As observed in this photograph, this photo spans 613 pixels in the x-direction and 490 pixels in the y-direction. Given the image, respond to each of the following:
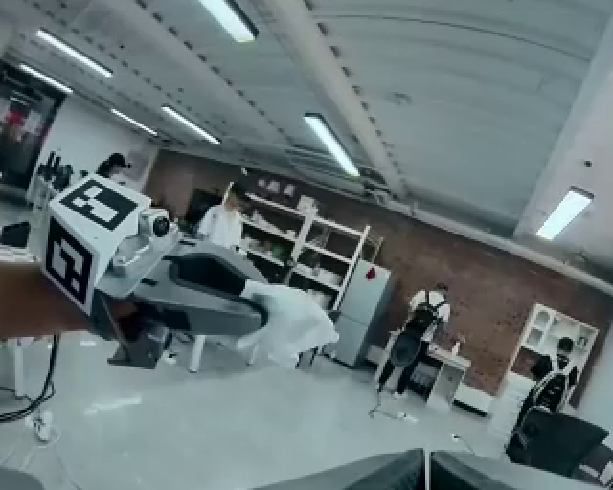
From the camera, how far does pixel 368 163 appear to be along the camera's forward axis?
4205 mm

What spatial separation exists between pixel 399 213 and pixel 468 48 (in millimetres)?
3214

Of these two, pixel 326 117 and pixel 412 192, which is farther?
pixel 412 192

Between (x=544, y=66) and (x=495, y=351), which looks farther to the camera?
(x=495, y=351)

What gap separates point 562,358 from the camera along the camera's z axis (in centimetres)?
213.0

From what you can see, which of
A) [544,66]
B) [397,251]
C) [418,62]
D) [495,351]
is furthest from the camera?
[397,251]

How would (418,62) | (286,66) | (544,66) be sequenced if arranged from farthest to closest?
(286,66) > (418,62) > (544,66)

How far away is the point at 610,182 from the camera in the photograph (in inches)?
62.08

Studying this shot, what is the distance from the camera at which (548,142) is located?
1.787 metres

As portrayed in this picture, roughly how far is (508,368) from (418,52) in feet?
13.074

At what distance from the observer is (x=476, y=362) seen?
348.5cm

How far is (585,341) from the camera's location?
100.88 inches

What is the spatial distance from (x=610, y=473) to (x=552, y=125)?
10.888 feet

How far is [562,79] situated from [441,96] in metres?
1.004

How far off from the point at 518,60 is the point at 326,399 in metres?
3.313

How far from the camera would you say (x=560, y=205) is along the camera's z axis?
1.824 meters

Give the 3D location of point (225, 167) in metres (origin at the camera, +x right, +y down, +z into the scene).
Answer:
(-1.661, -1.552, 6.267)

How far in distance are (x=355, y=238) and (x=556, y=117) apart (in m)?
3.492

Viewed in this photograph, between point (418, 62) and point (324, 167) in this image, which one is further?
point (324, 167)

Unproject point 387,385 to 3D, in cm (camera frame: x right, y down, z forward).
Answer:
(100.0, 189.1, 350.6)

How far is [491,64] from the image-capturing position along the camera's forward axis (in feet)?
5.098

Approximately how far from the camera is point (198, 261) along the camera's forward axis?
11.45 inches

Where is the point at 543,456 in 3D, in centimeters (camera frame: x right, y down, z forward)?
(150.3, 143.9, 115.9)
